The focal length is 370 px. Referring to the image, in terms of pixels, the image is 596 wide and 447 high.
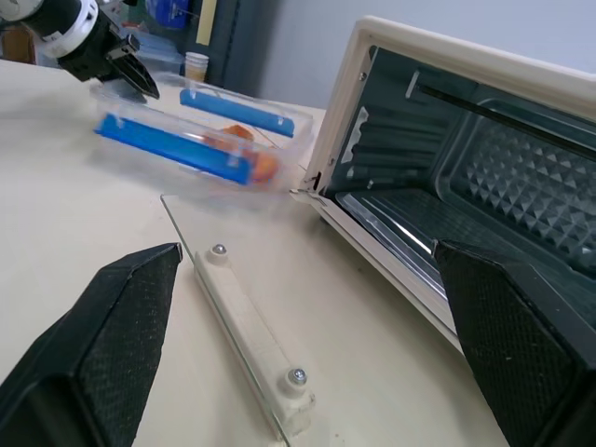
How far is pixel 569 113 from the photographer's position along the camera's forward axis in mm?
203

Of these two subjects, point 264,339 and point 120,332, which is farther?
point 264,339

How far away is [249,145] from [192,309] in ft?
0.597

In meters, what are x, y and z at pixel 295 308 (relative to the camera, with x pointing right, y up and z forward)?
(0.002, -0.062, 0.264)

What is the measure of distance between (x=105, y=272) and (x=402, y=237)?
0.915 feet

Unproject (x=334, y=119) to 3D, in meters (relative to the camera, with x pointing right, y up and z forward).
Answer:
(0.038, 0.092, 0.329)

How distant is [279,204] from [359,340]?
18.9cm

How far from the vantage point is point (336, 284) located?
0.980ft

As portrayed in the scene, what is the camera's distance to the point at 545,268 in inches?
13.96

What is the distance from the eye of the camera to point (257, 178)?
1.303ft

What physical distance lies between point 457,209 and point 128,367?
0.427 m

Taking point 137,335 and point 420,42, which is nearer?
point 137,335

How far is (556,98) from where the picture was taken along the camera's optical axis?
0.663 ft

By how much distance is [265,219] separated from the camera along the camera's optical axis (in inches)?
14.28

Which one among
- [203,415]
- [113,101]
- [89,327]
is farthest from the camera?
[113,101]

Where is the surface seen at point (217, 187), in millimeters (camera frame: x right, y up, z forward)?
(-80, 37, 391)

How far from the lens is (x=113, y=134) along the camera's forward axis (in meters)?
0.366

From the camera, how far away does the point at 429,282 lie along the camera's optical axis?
0.269m

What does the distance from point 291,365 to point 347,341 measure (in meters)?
0.063

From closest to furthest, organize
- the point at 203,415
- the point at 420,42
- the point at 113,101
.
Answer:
1. the point at 203,415
2. the point at 420,42
3. the point at 113,101

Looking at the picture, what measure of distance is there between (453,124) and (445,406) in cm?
32.2

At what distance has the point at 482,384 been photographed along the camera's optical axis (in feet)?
0.252

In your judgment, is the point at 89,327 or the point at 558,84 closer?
the point at 89,327
